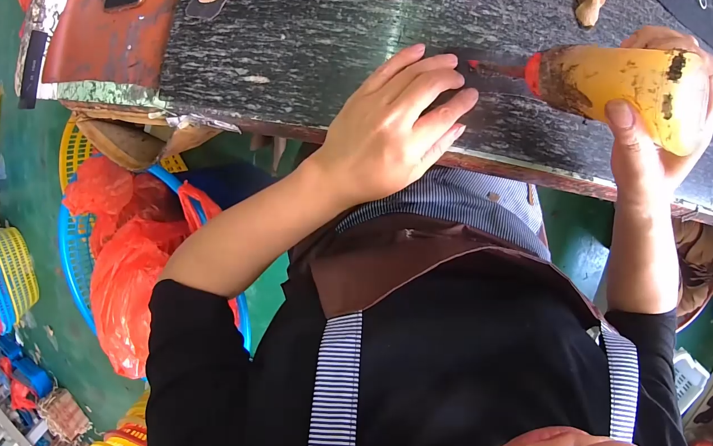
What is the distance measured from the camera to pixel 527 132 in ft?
0.875

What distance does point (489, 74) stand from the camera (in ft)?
0.835

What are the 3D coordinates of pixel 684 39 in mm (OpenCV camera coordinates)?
(165, -92, 96)

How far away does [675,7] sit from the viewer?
0.642 feet

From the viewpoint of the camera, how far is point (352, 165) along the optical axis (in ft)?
0.841

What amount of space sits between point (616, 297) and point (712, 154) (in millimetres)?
223

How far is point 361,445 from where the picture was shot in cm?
15.5

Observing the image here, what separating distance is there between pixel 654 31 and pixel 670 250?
0.682 feet

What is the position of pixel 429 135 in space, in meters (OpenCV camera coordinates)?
(0.052, -0.063, 0.240)

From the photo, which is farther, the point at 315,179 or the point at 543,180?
the point at 543,180

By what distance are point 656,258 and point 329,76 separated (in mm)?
320

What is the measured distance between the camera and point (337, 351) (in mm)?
204

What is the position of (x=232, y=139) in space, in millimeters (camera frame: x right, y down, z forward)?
(-431, -275, 1113)

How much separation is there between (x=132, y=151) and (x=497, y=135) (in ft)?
1.484

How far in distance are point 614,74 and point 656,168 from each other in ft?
0.214

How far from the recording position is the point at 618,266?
10.03 inches

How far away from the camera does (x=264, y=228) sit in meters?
0.276

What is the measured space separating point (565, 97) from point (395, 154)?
0.395 feet

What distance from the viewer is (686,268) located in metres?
0.678
